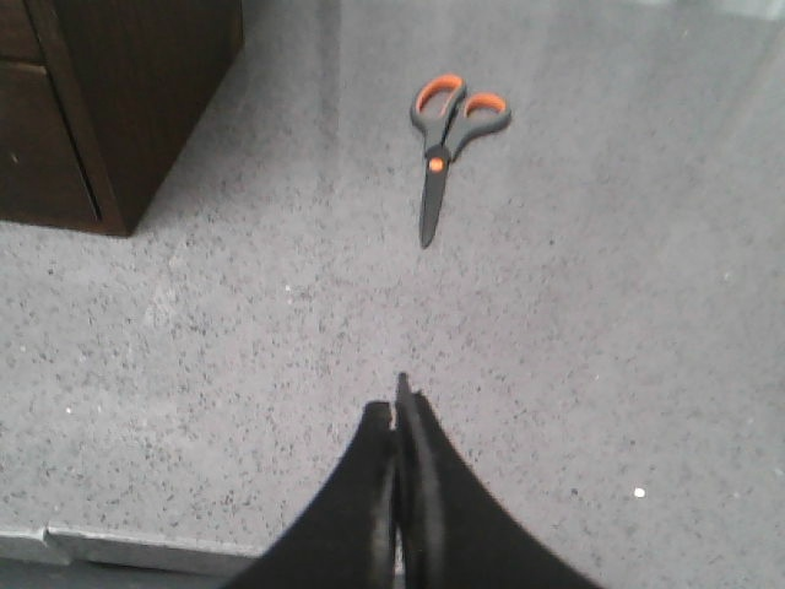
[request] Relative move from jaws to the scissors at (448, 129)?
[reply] Right: 4.1 cm / up: 1.5 cm / forward: 38.9 cm.
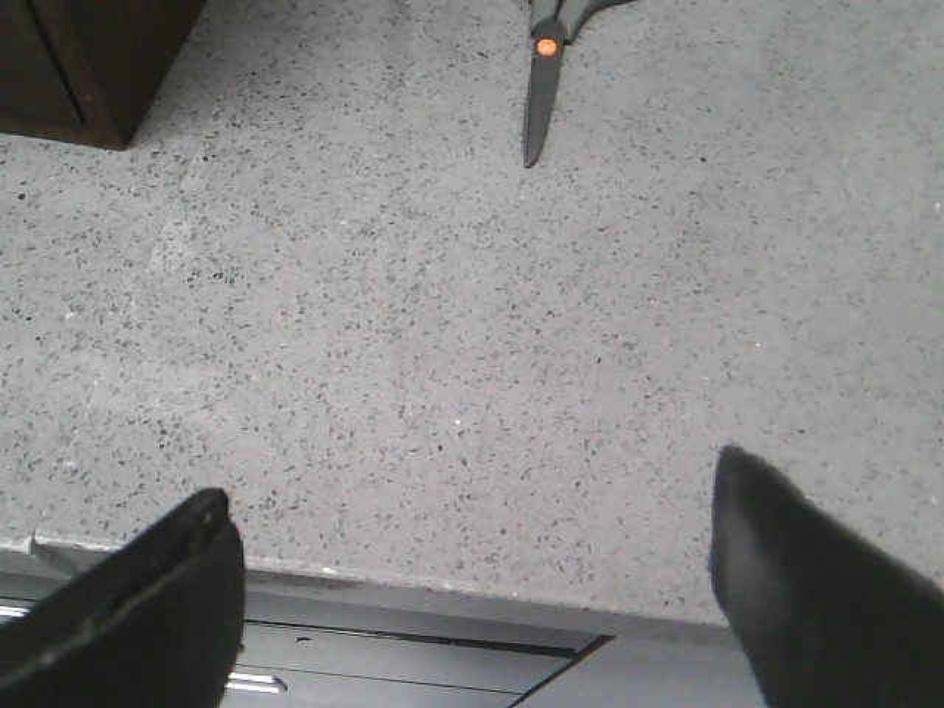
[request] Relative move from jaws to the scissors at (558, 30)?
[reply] Right: 4.3 cm / up: 8.7 cm / forward: 32.2 cm.
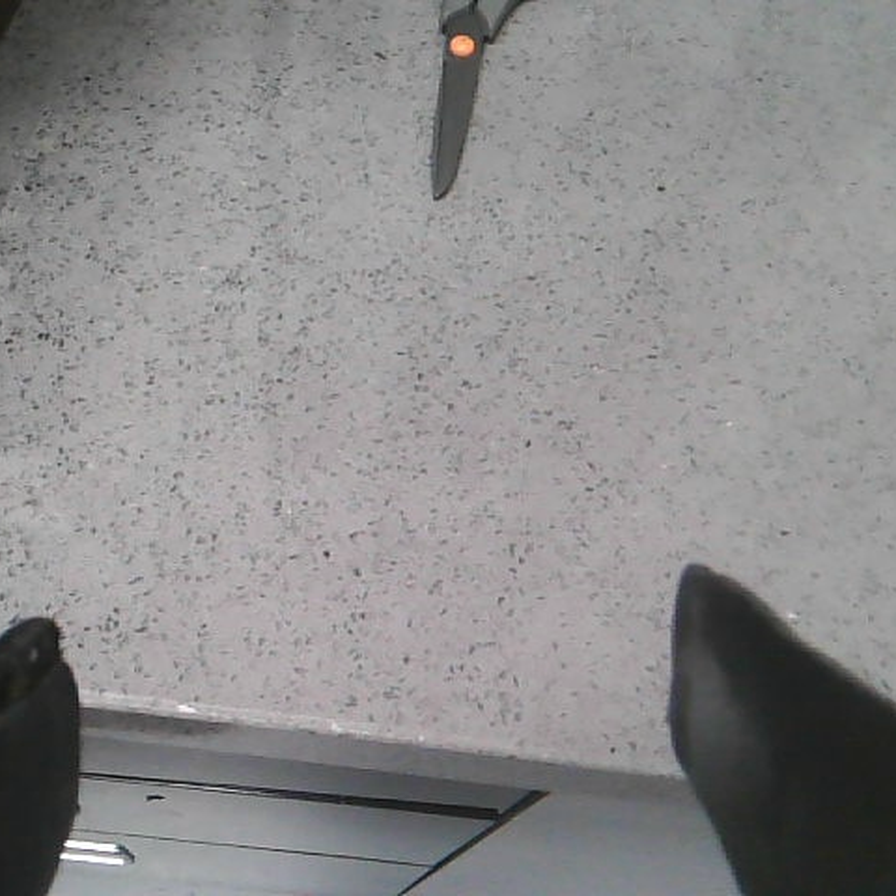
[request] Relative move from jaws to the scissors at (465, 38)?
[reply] Right: 3.7 cm / up: 8.7 cm / forward: 31.3 cm.
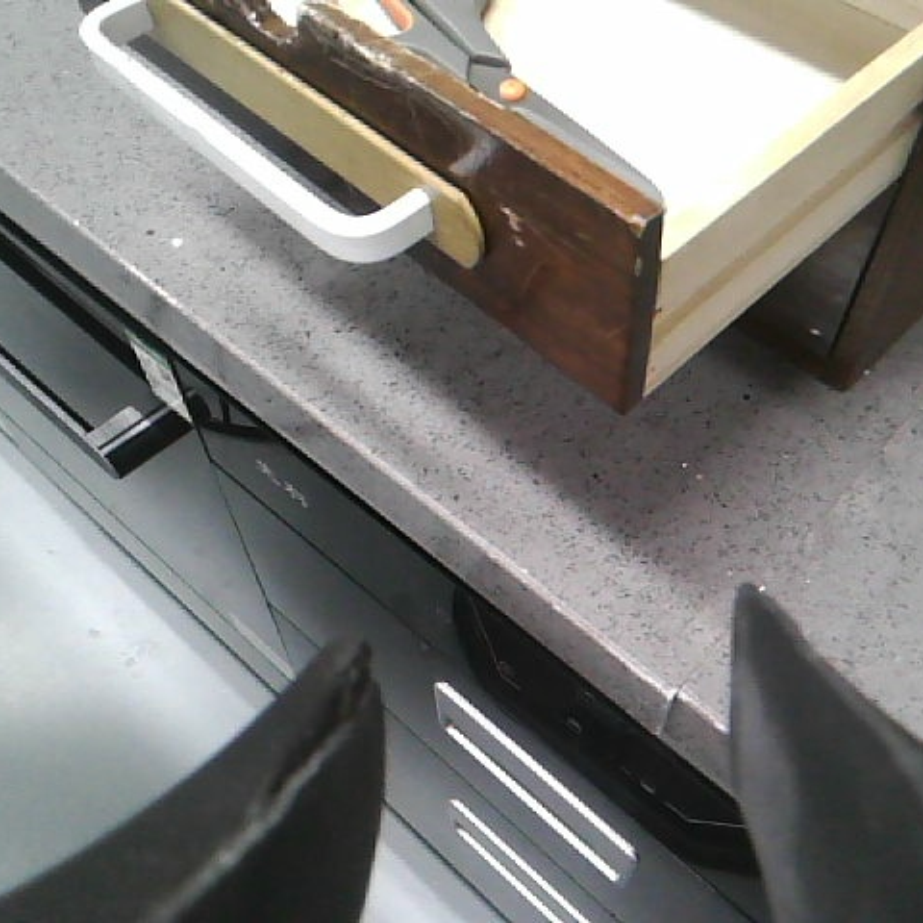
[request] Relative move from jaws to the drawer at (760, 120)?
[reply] Right: 7.6 cm / up: 5.8 cm / forward: 27.7 cm.
